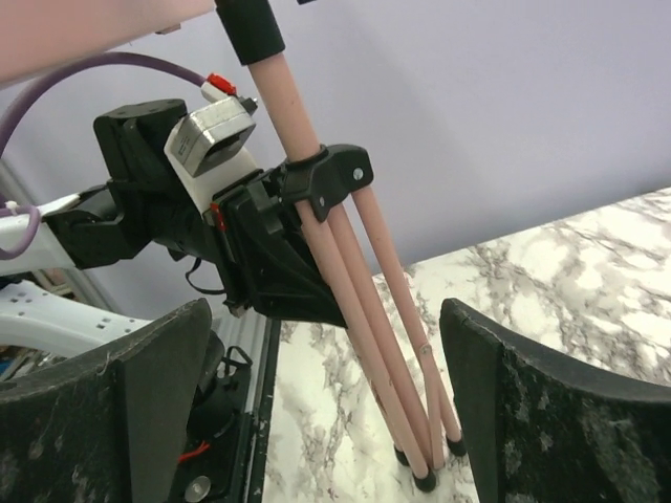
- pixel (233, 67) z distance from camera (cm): 59
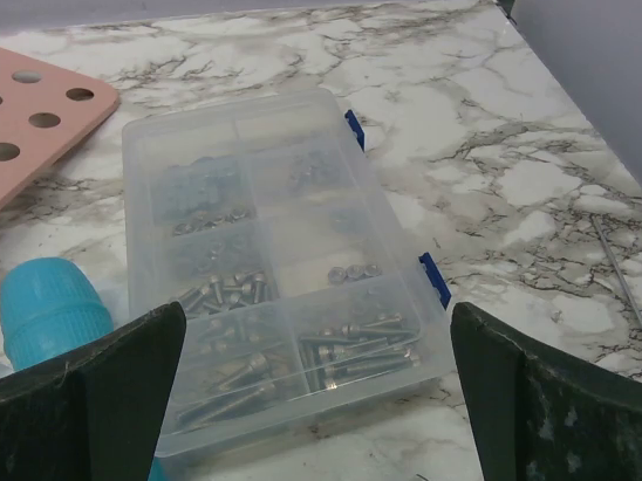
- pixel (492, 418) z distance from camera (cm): 11
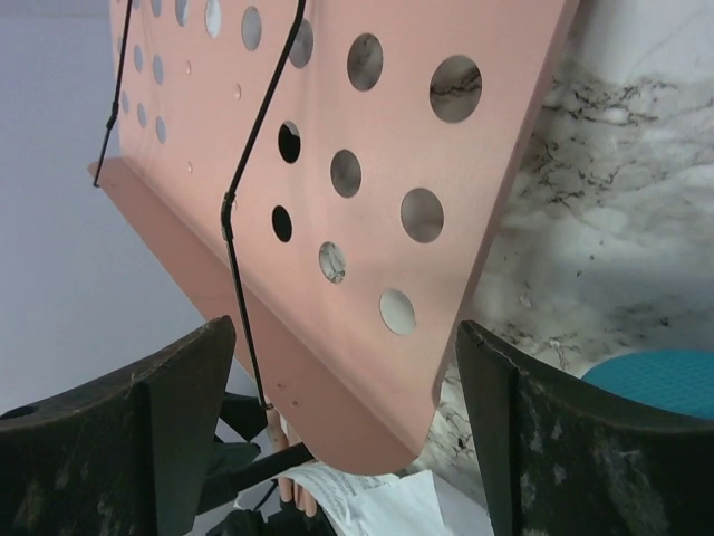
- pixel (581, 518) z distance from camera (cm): 7
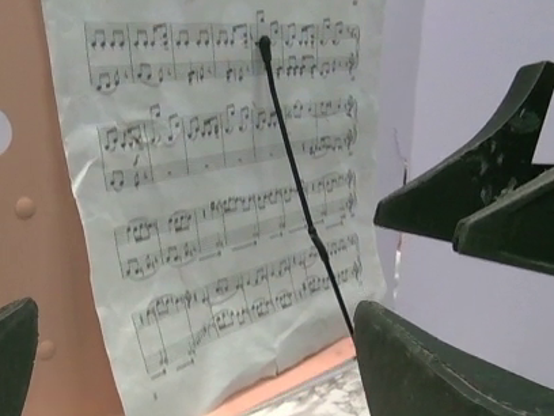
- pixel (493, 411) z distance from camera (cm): 8
